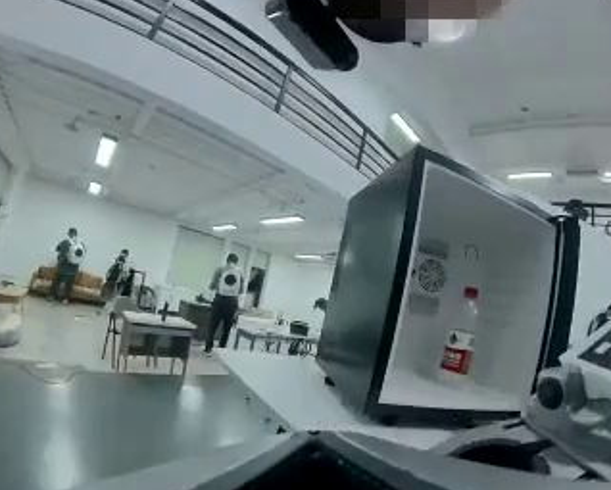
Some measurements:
Depth-wise, of point 310,77 and point 191,171, the nearer is point 310,77.
Point 269,43 sits 10.9 feet from the camera.
The distance from point 191,171 to point 458,112 is 19.5 feet.
